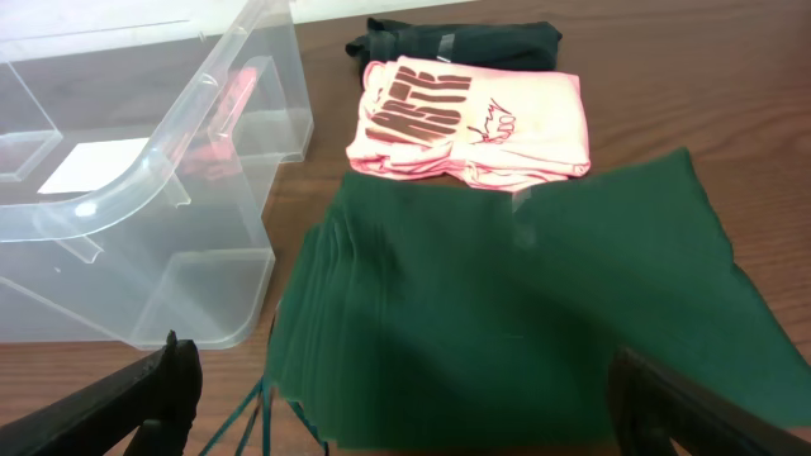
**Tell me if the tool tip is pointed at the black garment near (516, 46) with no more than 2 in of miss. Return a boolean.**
False

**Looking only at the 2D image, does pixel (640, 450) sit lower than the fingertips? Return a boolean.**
True

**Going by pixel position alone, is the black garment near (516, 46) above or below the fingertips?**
Above

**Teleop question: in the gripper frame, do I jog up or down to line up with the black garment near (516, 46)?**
Up

